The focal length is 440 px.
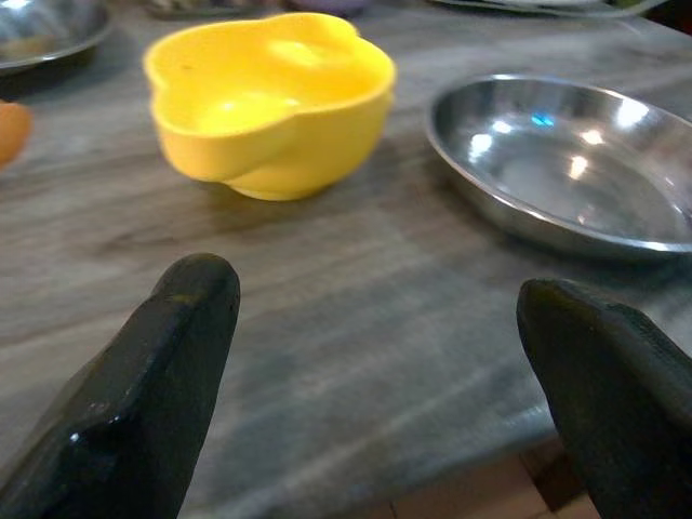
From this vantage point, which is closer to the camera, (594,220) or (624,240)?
(624,240)

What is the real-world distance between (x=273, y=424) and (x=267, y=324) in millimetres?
39

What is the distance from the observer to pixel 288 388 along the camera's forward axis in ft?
0.490

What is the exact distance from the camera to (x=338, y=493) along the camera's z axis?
129 millimetres

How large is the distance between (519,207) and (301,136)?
9.4 cm

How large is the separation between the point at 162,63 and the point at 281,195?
0.080 meters

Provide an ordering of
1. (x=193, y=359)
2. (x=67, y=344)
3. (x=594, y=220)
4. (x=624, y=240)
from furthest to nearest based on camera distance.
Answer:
(x=594, y=220) > (x=624, y=240) > (x=67, y=344) > (x=193, y=359)

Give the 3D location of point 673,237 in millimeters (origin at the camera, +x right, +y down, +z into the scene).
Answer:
(158, -10, 217)

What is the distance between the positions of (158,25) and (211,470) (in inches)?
15.16

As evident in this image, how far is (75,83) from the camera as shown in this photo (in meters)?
0.286

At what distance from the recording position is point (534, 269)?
0.201 m

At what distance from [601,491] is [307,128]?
145mm

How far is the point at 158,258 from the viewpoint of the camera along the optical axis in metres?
0.186

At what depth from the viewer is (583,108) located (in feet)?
0.900

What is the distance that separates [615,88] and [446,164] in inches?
10.29

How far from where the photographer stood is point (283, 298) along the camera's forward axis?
17.7cm

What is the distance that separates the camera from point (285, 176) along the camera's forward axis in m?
0.189

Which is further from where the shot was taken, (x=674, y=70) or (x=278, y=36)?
(x=674, y=70)

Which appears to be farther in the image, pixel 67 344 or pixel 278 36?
pixel 278 36

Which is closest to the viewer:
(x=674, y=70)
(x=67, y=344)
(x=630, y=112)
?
(x=67, y=344)

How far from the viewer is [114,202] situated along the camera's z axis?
0.208m

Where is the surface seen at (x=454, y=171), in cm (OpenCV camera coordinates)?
(4.7, -4.0, 20.4)

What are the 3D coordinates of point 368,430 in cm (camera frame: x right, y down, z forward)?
(0.5, 5.6, 14.2)
